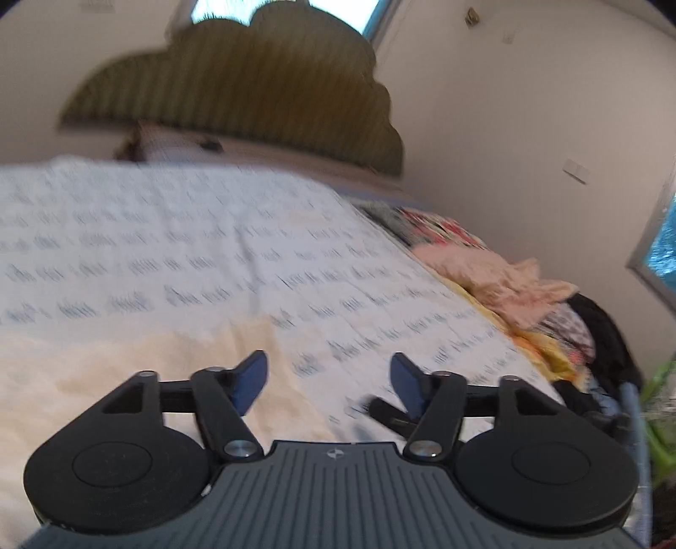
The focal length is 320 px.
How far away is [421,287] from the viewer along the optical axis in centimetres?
57.6

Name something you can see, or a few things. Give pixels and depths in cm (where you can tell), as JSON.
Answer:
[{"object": "pants", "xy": [106, 380]}, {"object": "scalloped olive headboard", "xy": [262, 89], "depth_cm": 123.1}, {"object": "white sheet", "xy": [211, 237], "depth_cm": 42.8}]

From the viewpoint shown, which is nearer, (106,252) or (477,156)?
(106,252)

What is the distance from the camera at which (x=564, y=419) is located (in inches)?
2.34

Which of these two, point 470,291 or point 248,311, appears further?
point 470,291

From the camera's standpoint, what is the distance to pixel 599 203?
126.2 centimetres

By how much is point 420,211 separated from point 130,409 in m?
1.337

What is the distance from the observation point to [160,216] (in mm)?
415

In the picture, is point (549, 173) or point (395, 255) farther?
point (549, 173)

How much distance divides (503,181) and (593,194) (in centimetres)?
58.2

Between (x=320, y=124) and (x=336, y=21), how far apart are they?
59.5 centimetres

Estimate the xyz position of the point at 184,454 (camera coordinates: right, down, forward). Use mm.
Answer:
(-33, 37, 55)

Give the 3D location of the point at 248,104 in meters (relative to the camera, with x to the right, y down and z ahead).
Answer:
(-0.406, -0.816, 1.246)

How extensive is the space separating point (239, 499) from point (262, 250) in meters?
0.425

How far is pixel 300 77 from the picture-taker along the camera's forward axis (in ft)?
4.245

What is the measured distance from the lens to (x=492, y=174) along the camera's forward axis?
5.635 ft

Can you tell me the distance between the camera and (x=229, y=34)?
3.196 ft

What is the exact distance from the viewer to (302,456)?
0.191 feet
